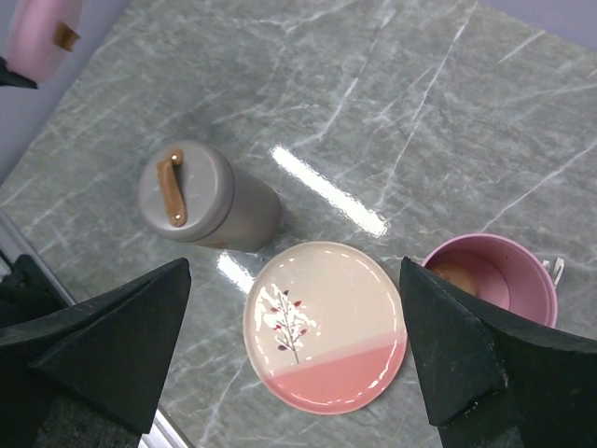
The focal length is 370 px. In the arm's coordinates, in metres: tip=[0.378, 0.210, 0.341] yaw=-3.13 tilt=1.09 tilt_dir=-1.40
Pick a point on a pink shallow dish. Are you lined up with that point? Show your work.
Pink shallow dish: pixel (326, 330)
Spot straight below the gripper: (380, 285)
Error right in the picture ~ -0.068 m
Error up in the picture ~ -0.055 m
Picture right, in the arm's axes = (cos(yaw), sin(yaw)) = (cos(-3.13), sin(-3.13)) = (-1.000, -0.012)
Picture up, in the arm's axes = (-sin(yaw), cos(yaw)) = (0.012, -1.000)
Move = error right * picture right + error up * picture up = -0.068 * (-1.000, -0.012) + (-0.055) * (0.012, -1.000) = (0.067, 0.056) m
Target = tip + move = (0.378, 0.210) + (0.067, 0.056) = (0.445, 0.266) m
Length of the move = sqrt(0.067**2 + 0.056**2) = 0.087 m
Lined up (within 0.02 m)? 0.087 >= 0.02, so no
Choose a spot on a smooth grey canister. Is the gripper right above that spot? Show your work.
Smooth grey canister: pixel (198, 200)
Spot straight below the gripper: (380, 285)
Error right in the picture ~ -0.156 m
Error up in the picture ~ 0.081 m
Picture right, in the arm's axes = (cos(yaw), sin(yaw)) = (cos(-3.13), sin(-3.13)) = (-1.000, -0.012)
Picture up, in the arm's axes = (-sin(yaw), cos(yaw)) = (0.012, -1.000)
Move = error right * picture right + error up * picture up = -0.156 * (-1.000, -0.012) + 0.081 * (0.012, -1.000) = (0.157, -0.079) m
Target = tip + move = (0.378, 0.210) + (0.157, -0.079) = (0.535, 0.131) m
Length of the move = sqrt(0.157**2 + (-0.079)**2) = 0.176 m
Lined up (within 0.02 m)? 0.176 >= 0.02, so no
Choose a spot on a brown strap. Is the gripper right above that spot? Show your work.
Brown strap: pixel (171, 191)
Spot straight below the gripper: (380, 285)
Error right in the picture ~ -0.181 m
Error up in the picture ~ 0.088 m
Picture right, in the arm's axes = (cos(yaw), sin(yaw)) = (cos(-3.13), sin(-3.13)) = (-1.000, -0.012)
Picture up, in the arm's axes = (-sin(yaw), cos(yaw)) = (0.012, -1.000)
Move = error right * picture right + error up * picture up = -0.181 * (-1.000, -0.012) + 0.088 * (0.012, -1.000) = (0.182, -0.086) m
Target = tip + move = (0.378, 0.210) + (0.182, -0.086) = (0.560, 0.124) m
Length of the move = sqrt(0.182**2 + (-0.086)**2) = 0.201 m
Lined up (within 0.02 m)? 0.201 >= 0.02, so no
